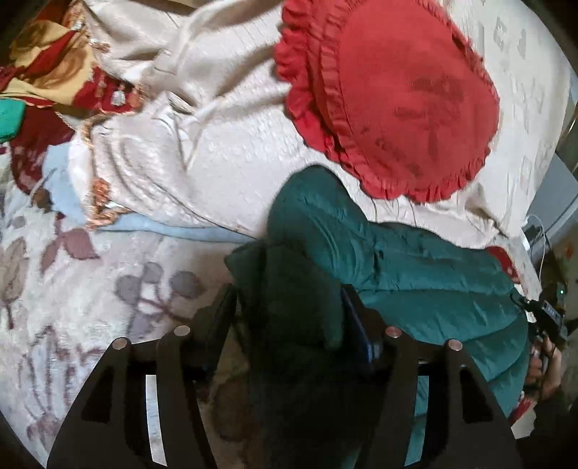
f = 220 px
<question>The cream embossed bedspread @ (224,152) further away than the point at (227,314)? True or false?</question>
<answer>true</answer>
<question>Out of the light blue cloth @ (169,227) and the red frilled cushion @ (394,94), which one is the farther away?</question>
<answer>the red frilled cushion</answer>
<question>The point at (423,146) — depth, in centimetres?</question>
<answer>approx. 24.6 cm</answer>
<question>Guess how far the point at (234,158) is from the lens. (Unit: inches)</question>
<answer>approx. 9.3 in</answer>
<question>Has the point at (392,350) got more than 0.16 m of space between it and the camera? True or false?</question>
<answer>false</answer>
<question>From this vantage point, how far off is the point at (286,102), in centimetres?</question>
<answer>approx. 24.1 cm</answer>
